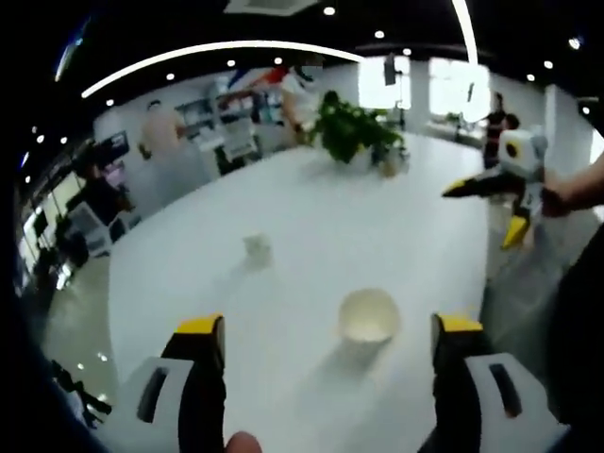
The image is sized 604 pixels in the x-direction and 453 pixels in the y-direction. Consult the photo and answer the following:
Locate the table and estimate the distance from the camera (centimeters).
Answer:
(310, 218), 56.8 centimeters

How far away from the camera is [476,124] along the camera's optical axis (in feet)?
7.94

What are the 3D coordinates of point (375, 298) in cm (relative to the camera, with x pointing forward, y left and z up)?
(22.2, -6.1, -7.8)

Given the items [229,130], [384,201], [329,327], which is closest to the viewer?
[329,327]

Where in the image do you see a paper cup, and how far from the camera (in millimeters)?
(369, 315), 206 millimeters

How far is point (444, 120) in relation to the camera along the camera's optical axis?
3.12m

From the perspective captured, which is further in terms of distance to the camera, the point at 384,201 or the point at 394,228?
the point at 384,201

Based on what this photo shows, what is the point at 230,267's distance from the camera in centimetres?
43.1

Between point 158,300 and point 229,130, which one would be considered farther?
point 229,130

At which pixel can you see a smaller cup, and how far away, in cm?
(258, 246), 39.8 cm

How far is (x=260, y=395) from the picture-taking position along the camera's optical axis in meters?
0.21

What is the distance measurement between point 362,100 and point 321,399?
5.87 m

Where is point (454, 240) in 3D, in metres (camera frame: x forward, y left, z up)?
(0.440, -0.340, -0.021)

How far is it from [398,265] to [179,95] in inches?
210.12

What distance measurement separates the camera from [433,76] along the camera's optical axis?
10.227ft

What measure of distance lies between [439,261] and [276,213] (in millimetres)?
471

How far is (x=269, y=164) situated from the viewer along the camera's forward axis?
1.06 m

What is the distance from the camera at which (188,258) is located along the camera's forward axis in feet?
1.53

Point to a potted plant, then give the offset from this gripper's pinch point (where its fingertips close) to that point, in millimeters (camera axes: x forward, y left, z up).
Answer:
(354, 132), offset (538, -117, 412)

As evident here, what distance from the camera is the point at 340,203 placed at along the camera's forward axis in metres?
0.63

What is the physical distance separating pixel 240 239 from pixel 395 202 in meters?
0.48
